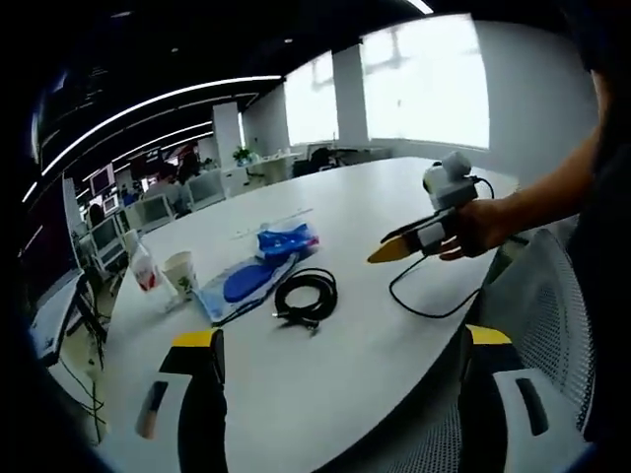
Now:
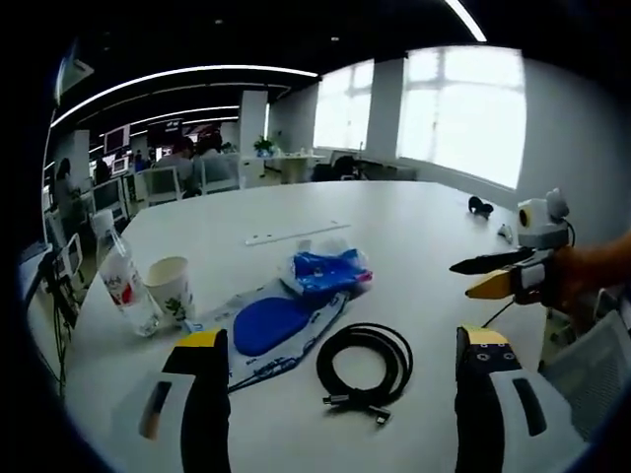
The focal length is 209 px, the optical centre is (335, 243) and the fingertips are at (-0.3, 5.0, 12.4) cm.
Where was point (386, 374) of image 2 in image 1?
[319, 299]
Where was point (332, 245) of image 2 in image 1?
[290, 224]
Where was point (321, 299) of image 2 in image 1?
[280, 260]
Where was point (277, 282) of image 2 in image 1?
[253, 257]
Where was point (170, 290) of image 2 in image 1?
[181, 271]
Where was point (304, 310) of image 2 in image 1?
[267, 269]
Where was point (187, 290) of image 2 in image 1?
[192, 270]
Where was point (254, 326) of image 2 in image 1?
[236, 285]
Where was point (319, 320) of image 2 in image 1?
[278, 274]
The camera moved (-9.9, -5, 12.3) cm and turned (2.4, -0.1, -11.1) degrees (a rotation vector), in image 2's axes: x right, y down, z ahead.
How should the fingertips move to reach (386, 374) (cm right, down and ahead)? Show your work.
Match in image 1: (319, 299)
Lens distortion: too large to triangulate
Estimated depth ~ 19.2 cm
Right of the camera ~ 5.6 cm
Down from the camera ~ 14.5 cm
Offset = (right, down, depth) - fingertips = (5.6, 14.5, 19.2) - (-0.3, 5.0, 12.4) = (5.9, 9.5, 6.8) cm
Between the fingers? no
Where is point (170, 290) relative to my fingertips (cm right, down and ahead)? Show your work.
Match in image 1: (181, 271)
Lens distortion: too large to triangulate
Estimated depth ~ 19.0 cm
Right of the camera ~ -20.2 cm
Down from the camera ~ 5.7 cm
Offset = (right, down, depth) - fingertips = (-20.2, 5.7, 19.0) - (-0.3, 5.0, 12.4) = (-19.9, 0.7, 6.6) cm
Between the fingers? no
